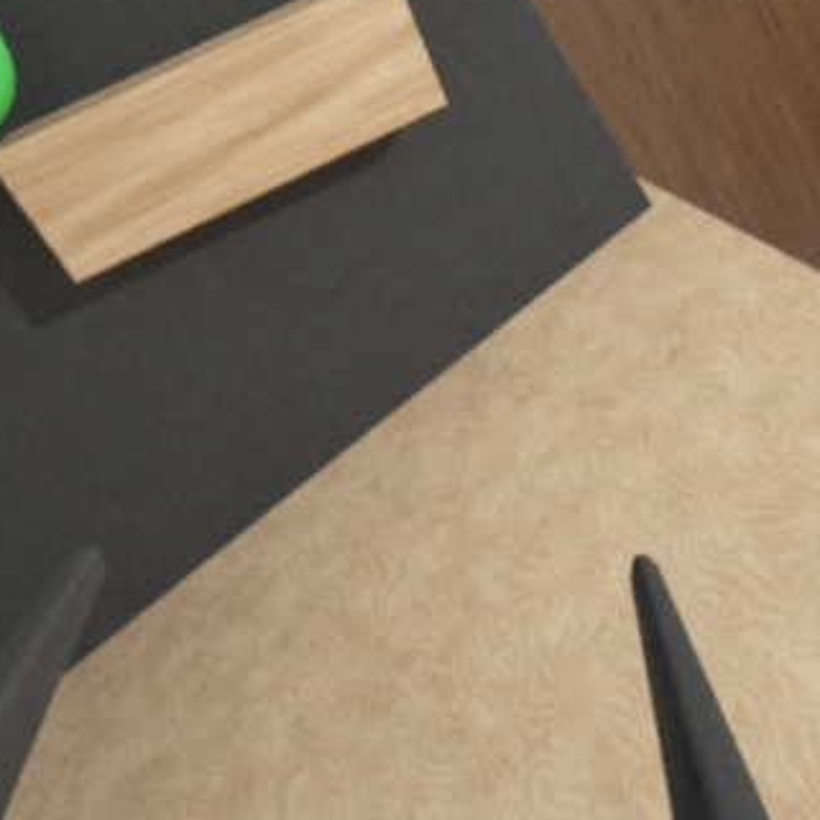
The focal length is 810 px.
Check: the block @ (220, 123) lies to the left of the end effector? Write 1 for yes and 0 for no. 1
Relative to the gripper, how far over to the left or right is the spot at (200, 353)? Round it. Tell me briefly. From here, 12 cm left.
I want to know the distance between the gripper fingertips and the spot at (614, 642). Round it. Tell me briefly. About 19 cm from the spot at (614, 642).
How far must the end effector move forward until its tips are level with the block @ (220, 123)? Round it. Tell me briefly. Something like 23 cm.
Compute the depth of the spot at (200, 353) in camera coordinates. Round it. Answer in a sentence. That's 39 cm.
